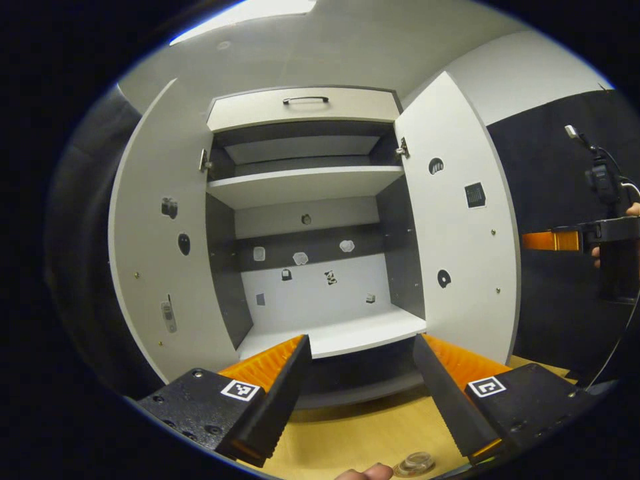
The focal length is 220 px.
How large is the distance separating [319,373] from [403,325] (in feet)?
1.11

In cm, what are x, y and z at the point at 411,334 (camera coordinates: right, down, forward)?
(20.1, 24.9, 41.2)

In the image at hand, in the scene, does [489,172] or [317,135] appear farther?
[317,135]

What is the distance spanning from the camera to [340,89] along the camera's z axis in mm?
437

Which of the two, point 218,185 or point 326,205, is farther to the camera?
point 326,205

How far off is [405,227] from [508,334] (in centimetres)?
37.7

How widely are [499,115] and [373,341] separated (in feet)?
5.54

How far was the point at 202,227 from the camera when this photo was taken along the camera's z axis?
1.238ft

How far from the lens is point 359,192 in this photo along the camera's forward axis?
639 mm

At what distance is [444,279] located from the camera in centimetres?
34.1

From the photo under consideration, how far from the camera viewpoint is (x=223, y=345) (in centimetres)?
33.9

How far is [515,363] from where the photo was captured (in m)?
0.38

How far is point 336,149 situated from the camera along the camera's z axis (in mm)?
638

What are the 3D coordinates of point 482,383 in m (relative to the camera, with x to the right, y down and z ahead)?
(0.064, 0.071, 0.050)

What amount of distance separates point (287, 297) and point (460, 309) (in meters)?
0.50

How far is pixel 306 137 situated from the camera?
0.53m

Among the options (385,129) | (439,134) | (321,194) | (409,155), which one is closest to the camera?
(439,134)

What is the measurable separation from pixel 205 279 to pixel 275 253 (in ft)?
1.03

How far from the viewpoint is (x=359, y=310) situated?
0.66 meters

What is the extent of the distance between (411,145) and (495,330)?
17.41 inches

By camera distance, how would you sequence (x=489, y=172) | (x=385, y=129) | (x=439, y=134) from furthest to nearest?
(x=385, y=129)
(x=439, y=134)
(x=489, y=172)

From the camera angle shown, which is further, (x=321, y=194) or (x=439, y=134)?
(x=321, y=194)

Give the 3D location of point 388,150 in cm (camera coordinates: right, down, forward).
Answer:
(17.7, -28.3, 51.7)
